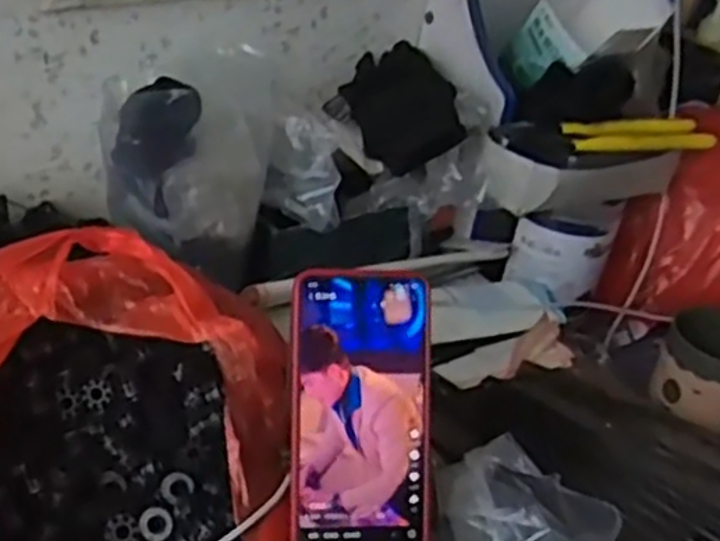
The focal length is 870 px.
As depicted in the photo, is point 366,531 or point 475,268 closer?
point 366,531

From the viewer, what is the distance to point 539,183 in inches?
30.34

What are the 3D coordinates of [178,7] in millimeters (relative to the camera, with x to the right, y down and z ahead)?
(-151, -218, 713)

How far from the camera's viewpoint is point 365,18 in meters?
0.839

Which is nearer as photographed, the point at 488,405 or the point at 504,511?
the point at 504,511

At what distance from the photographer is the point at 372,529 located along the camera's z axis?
1.574ft

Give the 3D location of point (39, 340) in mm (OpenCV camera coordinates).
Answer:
(-204, 45, 531)

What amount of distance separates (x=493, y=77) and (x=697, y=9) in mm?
374

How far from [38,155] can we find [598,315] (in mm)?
545

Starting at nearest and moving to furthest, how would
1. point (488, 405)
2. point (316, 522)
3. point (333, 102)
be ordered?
point (316, 522) < point (488, 405) < point (333, 102)

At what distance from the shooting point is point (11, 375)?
1.677 ft

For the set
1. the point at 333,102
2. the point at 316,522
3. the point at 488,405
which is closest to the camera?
the point at 316,522

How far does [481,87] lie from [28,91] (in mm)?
416

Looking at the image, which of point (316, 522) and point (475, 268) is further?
point (475, 268)

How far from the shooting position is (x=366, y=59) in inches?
33.64

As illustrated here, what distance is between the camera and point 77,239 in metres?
0.521

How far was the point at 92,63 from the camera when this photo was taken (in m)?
0.693

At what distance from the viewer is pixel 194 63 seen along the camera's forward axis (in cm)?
73.1

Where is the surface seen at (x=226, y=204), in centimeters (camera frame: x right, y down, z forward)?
(-10.7, -5.2, 68.2)

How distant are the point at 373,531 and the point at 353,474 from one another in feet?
0.112

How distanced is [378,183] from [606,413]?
281 millimetres

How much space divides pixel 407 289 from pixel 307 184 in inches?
10.35

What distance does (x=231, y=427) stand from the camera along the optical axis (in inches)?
18.93
